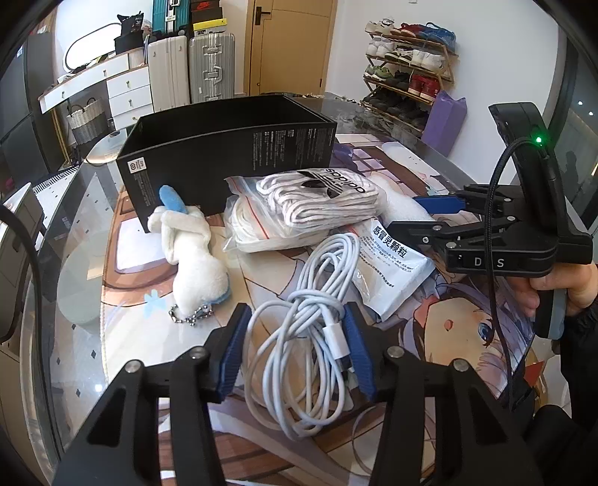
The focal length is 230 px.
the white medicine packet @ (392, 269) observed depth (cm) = 16.0
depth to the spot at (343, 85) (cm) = 194.9
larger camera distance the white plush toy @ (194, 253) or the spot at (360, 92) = spot at (360, 92)
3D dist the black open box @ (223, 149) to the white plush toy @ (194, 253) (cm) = 7.7
